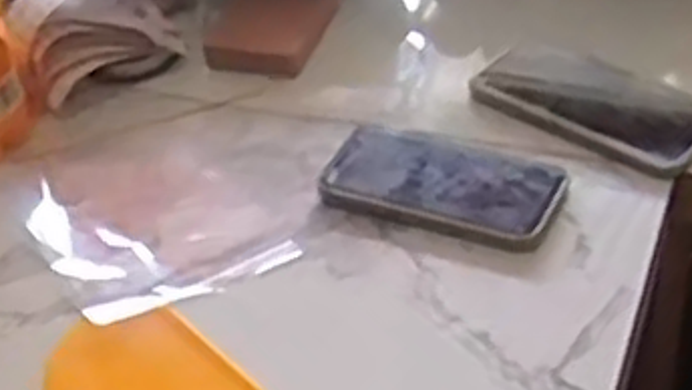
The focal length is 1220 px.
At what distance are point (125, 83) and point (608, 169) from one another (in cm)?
37.3

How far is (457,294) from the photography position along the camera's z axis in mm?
723

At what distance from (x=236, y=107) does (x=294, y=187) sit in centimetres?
12.6

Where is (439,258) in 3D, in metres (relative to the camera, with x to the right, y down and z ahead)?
(0.057, 0.039, 0.746)

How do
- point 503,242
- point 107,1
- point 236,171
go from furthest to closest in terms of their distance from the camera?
point 107,1
point 236,171
point 503,242

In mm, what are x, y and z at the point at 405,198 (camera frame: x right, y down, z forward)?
(38, 2, 789)

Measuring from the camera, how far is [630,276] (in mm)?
721

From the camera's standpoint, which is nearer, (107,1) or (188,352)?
(188,352)

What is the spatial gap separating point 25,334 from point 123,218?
5.22 inches

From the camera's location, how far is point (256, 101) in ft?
3.006

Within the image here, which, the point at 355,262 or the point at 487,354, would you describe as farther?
the point at 355,262

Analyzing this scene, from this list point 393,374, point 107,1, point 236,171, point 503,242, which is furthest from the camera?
point 107,1

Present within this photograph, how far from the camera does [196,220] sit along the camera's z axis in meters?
0.802

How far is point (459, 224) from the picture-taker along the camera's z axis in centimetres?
76.1

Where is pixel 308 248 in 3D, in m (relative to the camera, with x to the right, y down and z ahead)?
(-0.024, 0.034, 0.769)

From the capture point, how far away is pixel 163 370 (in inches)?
27.13

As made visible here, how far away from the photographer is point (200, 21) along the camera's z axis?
103.6 centimetres

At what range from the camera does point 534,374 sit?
673mm

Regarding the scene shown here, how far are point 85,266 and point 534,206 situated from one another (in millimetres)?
287

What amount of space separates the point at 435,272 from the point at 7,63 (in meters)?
0.348

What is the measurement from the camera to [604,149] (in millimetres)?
804

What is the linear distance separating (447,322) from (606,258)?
0.107 m
